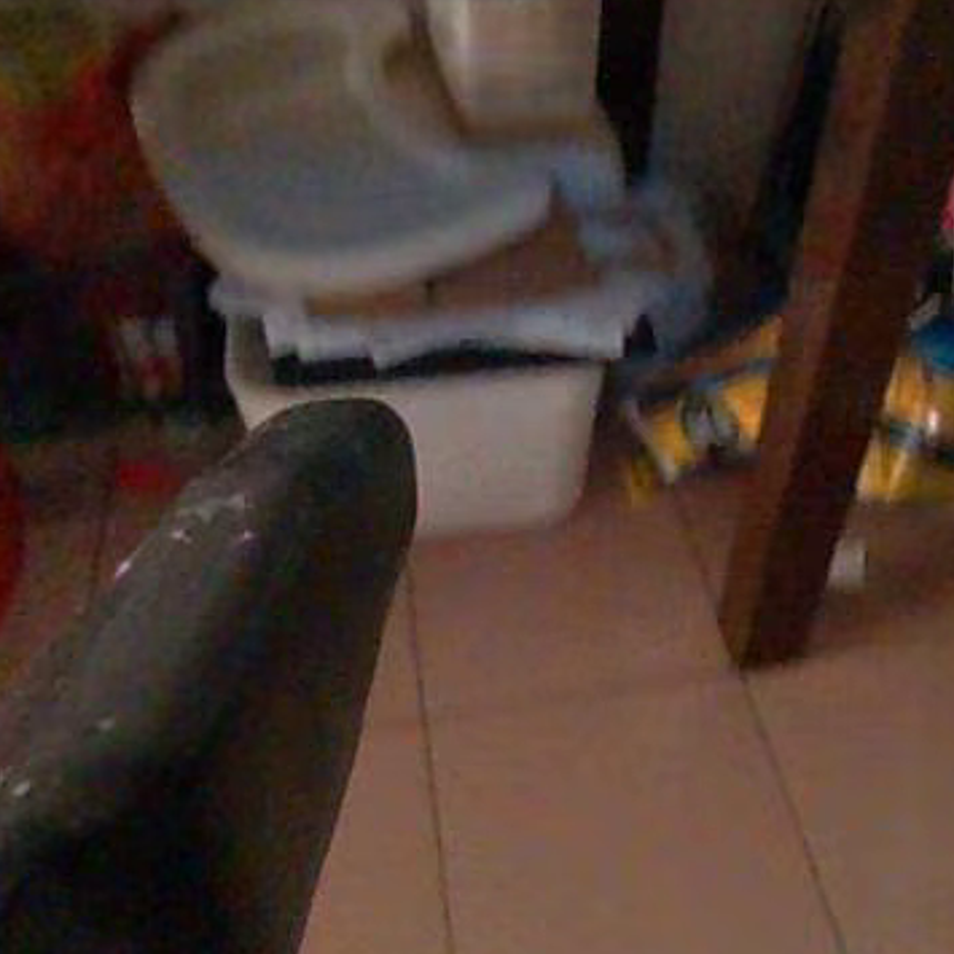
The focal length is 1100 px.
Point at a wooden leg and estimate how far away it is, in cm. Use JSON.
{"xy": [915, 63], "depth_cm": 54.3}
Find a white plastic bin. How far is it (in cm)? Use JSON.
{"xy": [503, 439], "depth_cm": 94.9}
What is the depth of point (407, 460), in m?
0.103
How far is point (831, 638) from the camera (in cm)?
97.1
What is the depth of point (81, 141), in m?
0.914
